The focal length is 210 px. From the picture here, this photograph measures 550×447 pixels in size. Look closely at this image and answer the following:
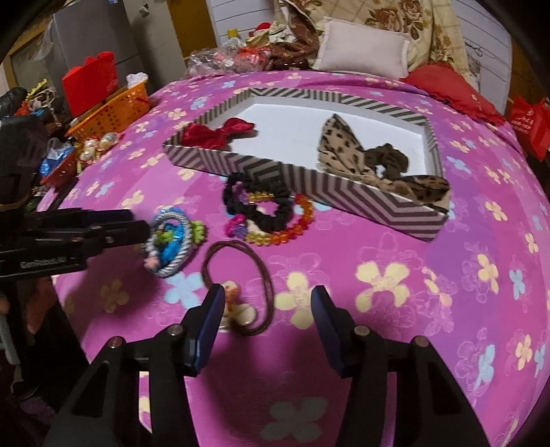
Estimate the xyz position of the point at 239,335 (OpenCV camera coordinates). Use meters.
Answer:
(-0.017, 0.066, 0.127)

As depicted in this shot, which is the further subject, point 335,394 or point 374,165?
point 374,165

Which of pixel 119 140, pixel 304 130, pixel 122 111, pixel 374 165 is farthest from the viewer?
pixel 122 111

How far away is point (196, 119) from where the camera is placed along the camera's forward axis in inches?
10.71

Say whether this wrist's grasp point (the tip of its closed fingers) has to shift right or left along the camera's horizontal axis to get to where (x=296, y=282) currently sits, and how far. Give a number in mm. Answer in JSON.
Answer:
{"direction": "right", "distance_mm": 20}

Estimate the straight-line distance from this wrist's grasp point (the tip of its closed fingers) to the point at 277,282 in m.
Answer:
0.019

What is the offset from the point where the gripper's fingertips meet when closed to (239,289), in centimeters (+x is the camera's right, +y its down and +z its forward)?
(-2.0, 0.2, 1.8)

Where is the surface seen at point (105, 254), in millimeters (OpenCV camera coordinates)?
(-184, 23, 191)

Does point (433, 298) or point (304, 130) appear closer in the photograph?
point (433, 298)

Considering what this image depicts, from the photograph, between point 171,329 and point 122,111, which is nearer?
point 171,329

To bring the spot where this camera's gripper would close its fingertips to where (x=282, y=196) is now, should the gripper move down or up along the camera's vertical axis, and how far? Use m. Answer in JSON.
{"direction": "up", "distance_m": 0.069}

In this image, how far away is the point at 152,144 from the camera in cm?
34.3

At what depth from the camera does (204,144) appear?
0.250 meters

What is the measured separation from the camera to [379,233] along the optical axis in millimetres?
155

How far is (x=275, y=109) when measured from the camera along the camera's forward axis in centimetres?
32.6

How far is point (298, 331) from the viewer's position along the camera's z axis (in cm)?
12.3

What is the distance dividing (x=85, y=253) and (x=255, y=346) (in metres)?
0.124

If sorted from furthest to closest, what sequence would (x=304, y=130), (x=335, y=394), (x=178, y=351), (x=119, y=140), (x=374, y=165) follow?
(x=119, y=140), (x=304, y=130), (x=374, y=165), (x=335, y=394), (x=178, y=351)

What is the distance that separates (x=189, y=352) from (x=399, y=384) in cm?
8.2

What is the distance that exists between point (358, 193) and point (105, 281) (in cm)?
25.1

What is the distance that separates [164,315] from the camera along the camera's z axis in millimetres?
142

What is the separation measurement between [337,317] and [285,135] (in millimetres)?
245

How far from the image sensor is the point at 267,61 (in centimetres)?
71.7

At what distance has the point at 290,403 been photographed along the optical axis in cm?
9.6

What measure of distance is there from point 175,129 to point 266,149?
9.58 inches

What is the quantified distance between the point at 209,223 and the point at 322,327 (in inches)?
5.43

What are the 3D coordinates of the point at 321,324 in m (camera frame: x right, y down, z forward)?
(0.027, 0.043, 0.092)
